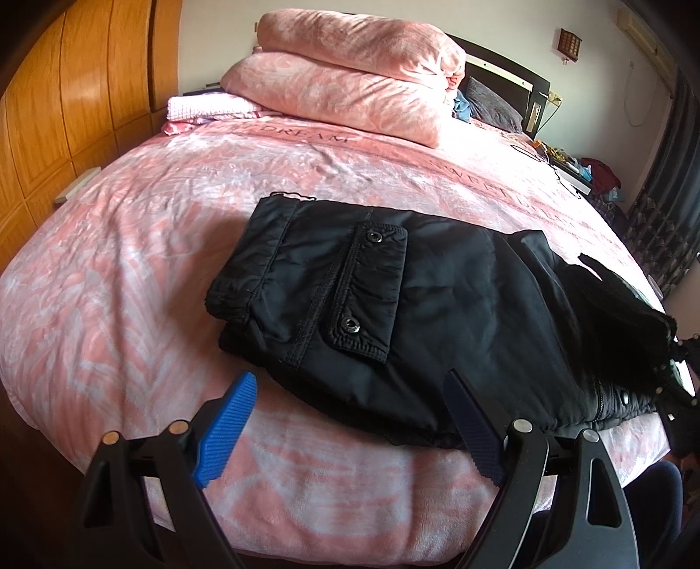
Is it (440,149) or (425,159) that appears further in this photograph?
(440,149)

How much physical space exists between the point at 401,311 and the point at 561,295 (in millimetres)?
189

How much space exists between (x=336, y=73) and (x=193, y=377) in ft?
2.352

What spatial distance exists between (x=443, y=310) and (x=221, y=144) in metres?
0.509

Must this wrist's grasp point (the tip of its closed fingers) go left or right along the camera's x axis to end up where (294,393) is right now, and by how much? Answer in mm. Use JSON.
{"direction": "left", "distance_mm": 35}

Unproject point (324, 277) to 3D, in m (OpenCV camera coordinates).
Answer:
(-0.018, -0.014, 0.188)

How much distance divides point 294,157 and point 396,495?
0.472 metres

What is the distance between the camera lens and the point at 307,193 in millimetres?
327

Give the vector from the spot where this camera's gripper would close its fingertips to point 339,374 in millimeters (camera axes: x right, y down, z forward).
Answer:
(-6, 8, 14)

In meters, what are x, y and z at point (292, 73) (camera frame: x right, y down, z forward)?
(-0.150, -0.582, 0.505)

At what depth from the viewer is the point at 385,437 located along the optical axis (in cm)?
15.2

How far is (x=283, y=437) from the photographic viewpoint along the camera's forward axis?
0.146 metres

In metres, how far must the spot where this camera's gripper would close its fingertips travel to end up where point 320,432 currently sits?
0.058

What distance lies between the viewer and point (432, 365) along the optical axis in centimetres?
15.7

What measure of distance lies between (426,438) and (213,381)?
14.5cm

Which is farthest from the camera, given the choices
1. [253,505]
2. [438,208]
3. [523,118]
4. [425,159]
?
[523,118]

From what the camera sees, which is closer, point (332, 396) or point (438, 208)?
point (332, 396)

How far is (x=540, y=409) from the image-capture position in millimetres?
143

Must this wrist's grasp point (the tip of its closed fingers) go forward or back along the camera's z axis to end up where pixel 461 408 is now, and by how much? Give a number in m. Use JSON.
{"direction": "back", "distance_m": 0.039}

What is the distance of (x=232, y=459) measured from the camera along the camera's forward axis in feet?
0.425

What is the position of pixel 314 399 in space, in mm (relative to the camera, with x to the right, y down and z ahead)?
(-22, 63, 156)

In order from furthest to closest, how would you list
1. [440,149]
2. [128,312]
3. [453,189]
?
[440,149], [453,189], [128,312]

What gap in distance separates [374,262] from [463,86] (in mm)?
1841

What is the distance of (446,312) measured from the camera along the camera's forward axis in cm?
18.2

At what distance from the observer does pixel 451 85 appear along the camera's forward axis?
2.265 ft

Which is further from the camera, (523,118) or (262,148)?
(523,118)

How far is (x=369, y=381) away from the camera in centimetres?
14.9
